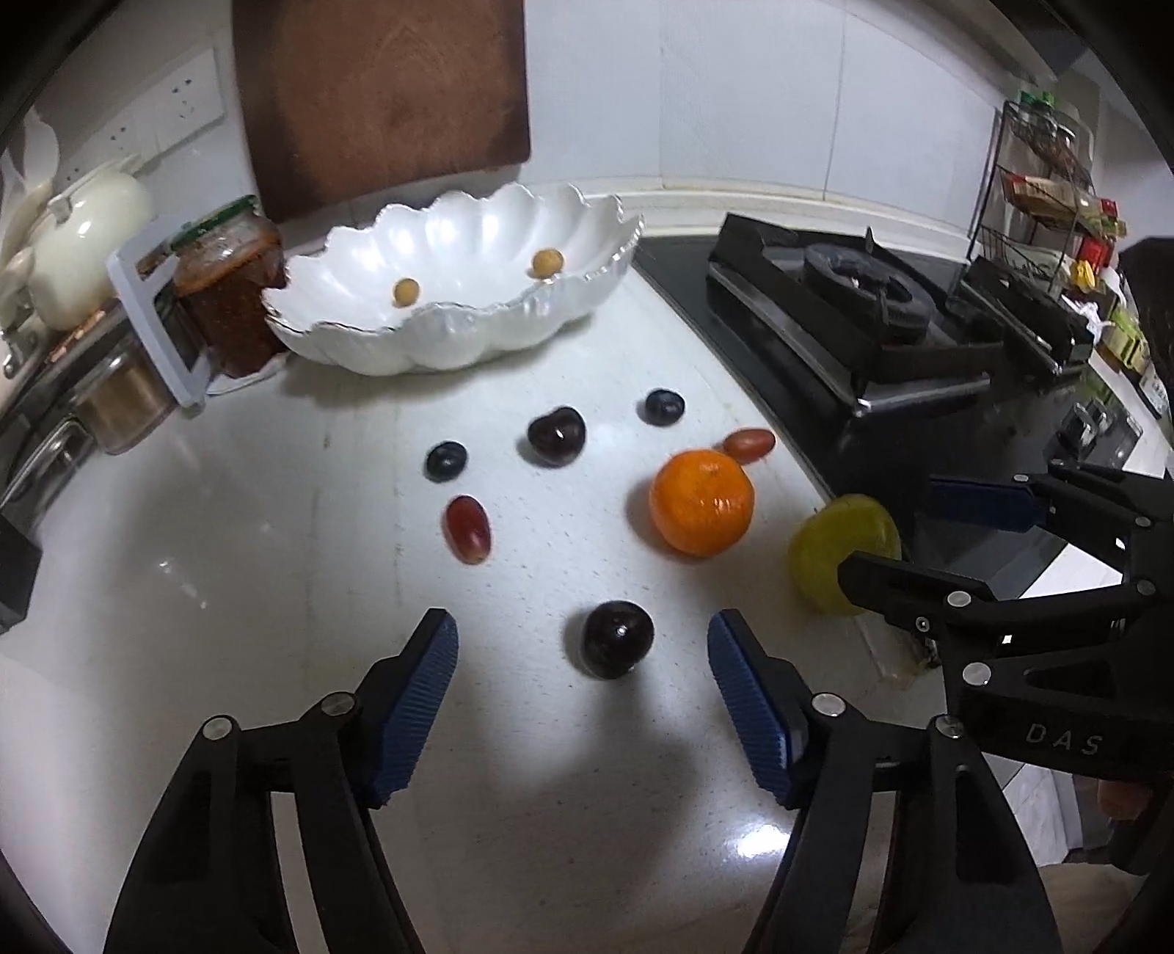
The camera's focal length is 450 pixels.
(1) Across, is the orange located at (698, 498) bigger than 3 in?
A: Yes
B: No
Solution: B: No
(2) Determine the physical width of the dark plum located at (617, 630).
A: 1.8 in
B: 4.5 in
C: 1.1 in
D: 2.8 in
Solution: C: 1.1 in
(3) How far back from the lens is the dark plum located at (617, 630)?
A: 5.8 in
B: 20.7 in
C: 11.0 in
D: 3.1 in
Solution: A: 5.8 in
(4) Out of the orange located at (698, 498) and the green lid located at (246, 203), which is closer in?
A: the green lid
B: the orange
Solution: B: the orange
